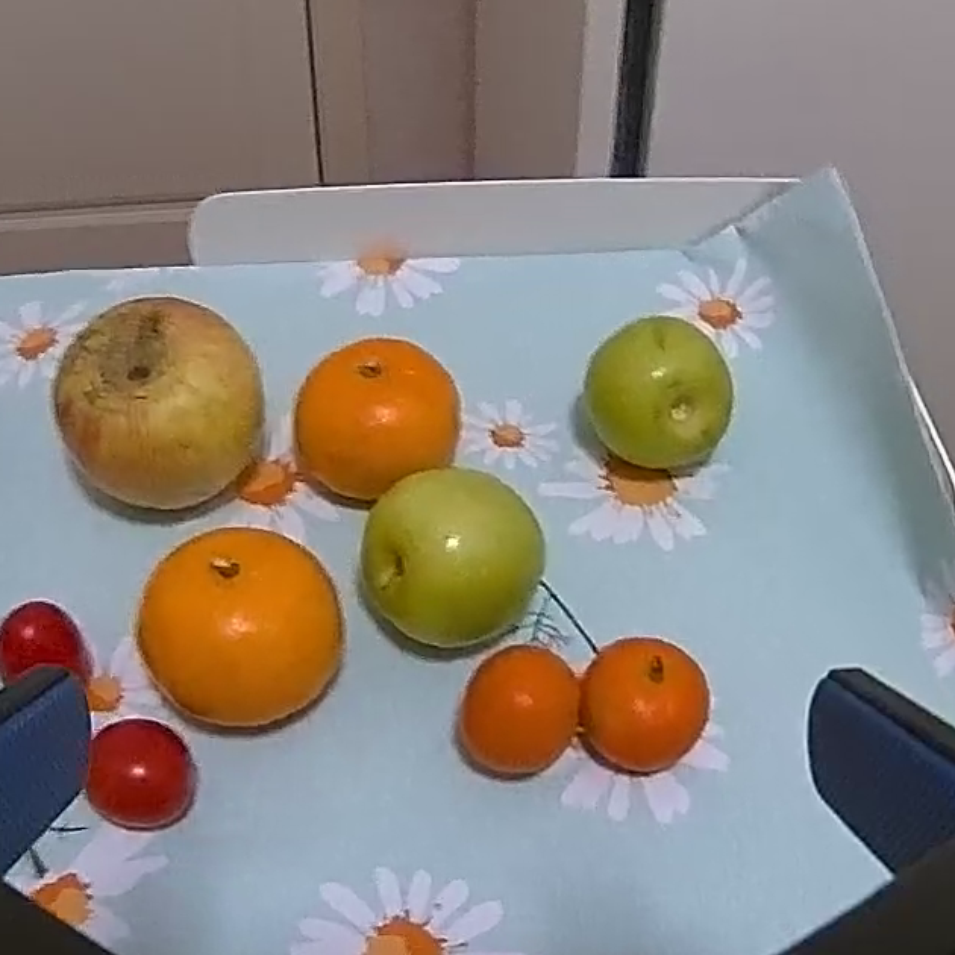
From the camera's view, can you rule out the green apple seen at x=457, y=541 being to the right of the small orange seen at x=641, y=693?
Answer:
Yes.
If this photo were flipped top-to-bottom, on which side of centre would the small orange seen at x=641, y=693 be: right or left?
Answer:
Right.
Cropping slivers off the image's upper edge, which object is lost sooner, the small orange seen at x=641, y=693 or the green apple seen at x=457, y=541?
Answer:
The green apple.
